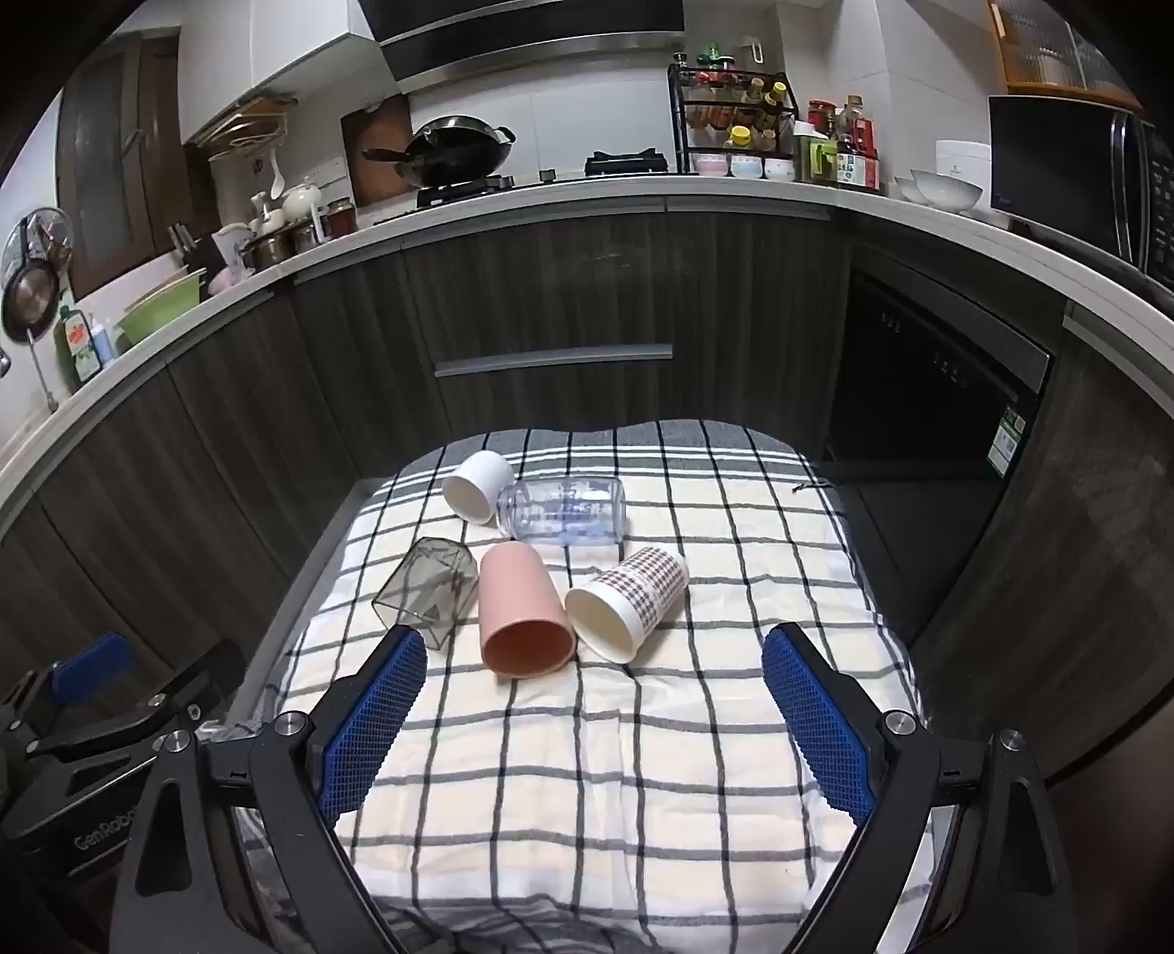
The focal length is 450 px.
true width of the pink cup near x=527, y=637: 67 mm
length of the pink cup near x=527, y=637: 121 mm
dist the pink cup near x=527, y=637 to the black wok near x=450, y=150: 1150 mm
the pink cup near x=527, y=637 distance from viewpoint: 370 mm
